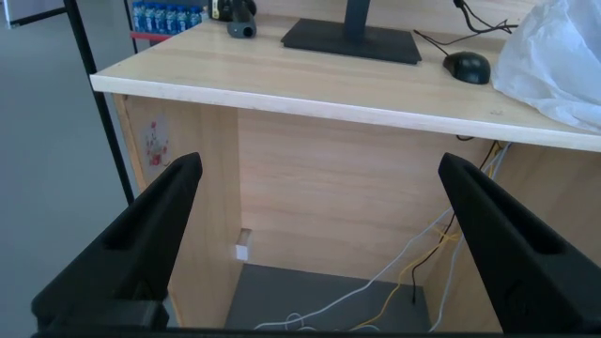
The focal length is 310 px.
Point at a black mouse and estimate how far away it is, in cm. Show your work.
Location: (466, 64)
Endpoints: (443, 62), (490, 71)
Apparent size = √((490 − 443)² + (71 − 62)²) = 48 px
Real size ≈ 6.9 cm
Depth = focal length × real size / apparent size = 310 × 6.9 / 48 = 44.6 cm
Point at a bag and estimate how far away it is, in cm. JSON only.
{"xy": [547, 69], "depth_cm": 35.4}
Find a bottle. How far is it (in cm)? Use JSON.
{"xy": [160, 31], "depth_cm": 139.1}
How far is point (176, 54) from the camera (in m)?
0.426
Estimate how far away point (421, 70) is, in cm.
46.0
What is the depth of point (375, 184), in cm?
95.6
